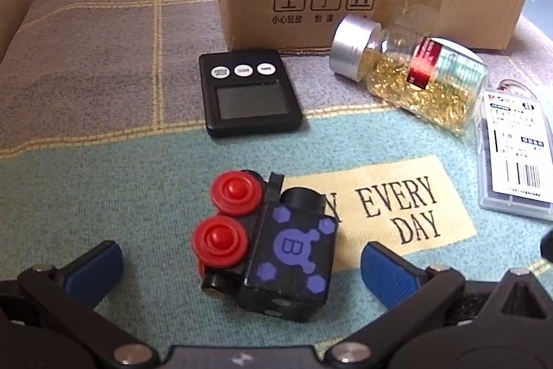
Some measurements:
**Question:** Would the cardboard box near (470, 3) sit on the left once the photo is rotated through 180 degrees?
**Answer:** yes

**Question:** Should someone behind the camera, looking the same way, grab the cardboard box near (470, 3) with their left or right hand if they want to reach across their body?
**Answer:** left

